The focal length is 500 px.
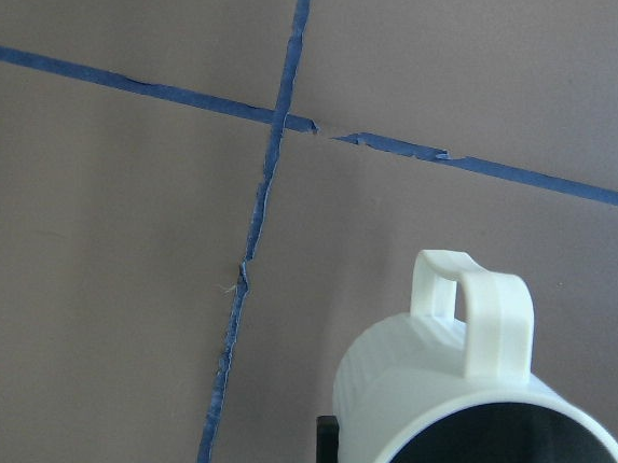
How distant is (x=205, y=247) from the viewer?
36.0 centimetres

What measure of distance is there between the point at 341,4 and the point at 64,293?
0.281 m

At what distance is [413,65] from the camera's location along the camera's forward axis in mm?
354

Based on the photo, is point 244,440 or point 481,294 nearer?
point 481,294

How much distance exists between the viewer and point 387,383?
19.5cm

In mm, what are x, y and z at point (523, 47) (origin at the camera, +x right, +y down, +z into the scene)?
(155, -133, 357)

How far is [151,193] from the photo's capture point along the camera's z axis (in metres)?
0.354

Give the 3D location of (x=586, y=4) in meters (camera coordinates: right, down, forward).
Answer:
(0.200, -0.164, 0.357)

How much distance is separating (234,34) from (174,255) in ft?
0.526

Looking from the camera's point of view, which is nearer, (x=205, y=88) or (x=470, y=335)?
(x=470, y=335)

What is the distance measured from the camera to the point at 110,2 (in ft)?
1.111

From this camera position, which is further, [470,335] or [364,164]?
[364,164]

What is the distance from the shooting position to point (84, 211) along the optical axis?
35.2cm

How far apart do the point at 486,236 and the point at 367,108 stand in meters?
0.130

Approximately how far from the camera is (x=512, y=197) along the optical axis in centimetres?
36.9

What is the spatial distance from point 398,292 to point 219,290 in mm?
131

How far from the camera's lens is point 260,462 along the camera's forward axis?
0.379 m
